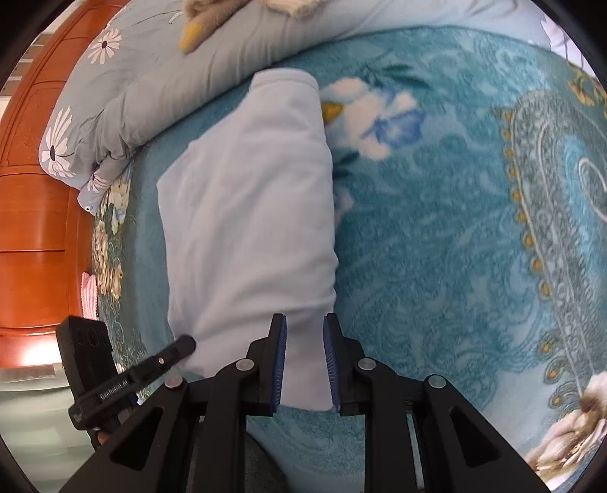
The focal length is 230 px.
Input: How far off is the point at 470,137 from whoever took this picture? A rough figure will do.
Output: approximately 10 centimeters
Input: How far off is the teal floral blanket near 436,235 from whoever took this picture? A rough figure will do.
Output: approximately 11 centimeters
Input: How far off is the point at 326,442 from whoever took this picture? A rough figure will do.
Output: approximately 15 centimeters
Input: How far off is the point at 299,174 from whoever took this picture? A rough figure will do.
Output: approximately 13 centimeters
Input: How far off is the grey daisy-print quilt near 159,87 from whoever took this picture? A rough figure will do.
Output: approximately 19 centimeters
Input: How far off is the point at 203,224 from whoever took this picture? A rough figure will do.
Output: approximately 16 centimeters
